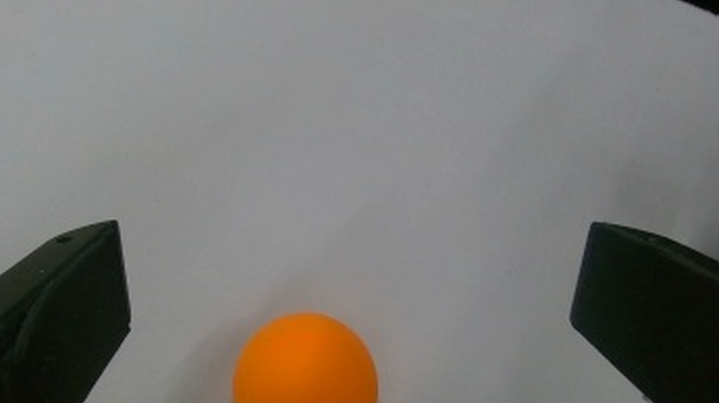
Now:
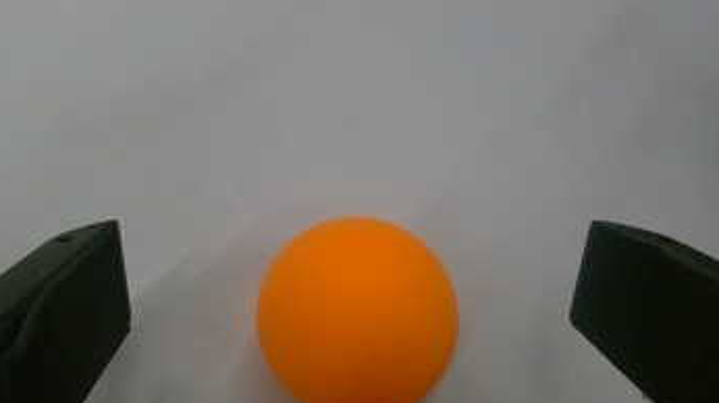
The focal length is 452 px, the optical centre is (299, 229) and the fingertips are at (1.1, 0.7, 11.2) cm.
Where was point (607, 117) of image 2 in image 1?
[523, 195]
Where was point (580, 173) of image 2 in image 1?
[498, 248]
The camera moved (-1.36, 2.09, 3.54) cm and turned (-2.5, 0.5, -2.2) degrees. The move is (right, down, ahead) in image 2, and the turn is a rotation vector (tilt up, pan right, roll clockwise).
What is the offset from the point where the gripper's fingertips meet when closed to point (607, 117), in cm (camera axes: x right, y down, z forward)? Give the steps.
Match in image 1: (523, 195)
Lens distortion: small
Corrected for the turn = (523, 195) rotated by (2.5, -0.5, 2.2) degrees = (520, 184)
Parallax in x = 520 − 607 = -87 px
Pixels from centre = 520 − 299 = 221 px
Depth = (focal length × move right − pixels from centre × move ahead) ÷ parallax = (452 × (-1.36) − 221 × 3.54) ÷ (-87) = (-614.72 − 782.34) ÷ (-87) = -1397.06 ÷ (-87) = 16.1 cm
Right of the camera ≈ 11.1 cm
Down from the camera ≈ -4.1 cm
Offset = (right, down, depth) − fingertips = (11.1, -4.1, 16.1) − (1.1, 0.7, 11.2) = (10.0, -4.8, 4.9) cm
Between the fingers? no
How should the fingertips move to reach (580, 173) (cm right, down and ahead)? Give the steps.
Match in image 1: (498, 248)
Lens distortion: small
Corrected for the turn = (498, 248) rotated by (2.5, -0.5, 2.2) degrees = (493, 236)
Parallax in x = 493 − 580 = -87 px
Pixels from centre = 493 − 299 = 194 px
Depth = (focal length × move right − pixels from centre × move ahead) ÷ parallax = (452 × (-1.36) − 194 × 3.54) ÷ (-87) = (-614.72 − 686.76) ÷ (-87) = -1301.48 ÷ (-87) = 15.0 cm
Right of the camera = (x − centre x) × depth ÷ focal length = (580 − 299) × 15.0 ÷ 452 = 9.3 cm
Down from the camera = (y − centre y) × depth ÷ focal length = (173 − 229) × 15.0 ÷ 452 = -1.9 cm
Offset = (right, down, depth) − fingertips = (9.3, -1.9, 15.0) − (1.1, 0.7, 11.2) = (8.2, -2.6, 3.8) cm
Between the fingers? no
